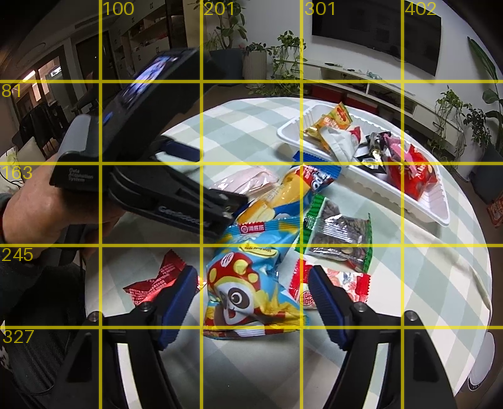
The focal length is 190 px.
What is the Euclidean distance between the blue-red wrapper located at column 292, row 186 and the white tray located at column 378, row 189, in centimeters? 10.8
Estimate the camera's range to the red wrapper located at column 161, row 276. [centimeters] 13.8
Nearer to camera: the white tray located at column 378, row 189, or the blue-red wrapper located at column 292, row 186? blue-red wrapper
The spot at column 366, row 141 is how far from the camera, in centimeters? 24.7
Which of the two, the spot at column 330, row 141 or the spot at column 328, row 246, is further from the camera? spot at column 330, row 141
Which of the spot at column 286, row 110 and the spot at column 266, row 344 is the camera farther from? spot at column 286, row 110
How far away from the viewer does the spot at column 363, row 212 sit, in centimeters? 17.0
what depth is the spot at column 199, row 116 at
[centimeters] 32.1
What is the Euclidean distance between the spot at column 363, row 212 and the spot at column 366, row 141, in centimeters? 15.5
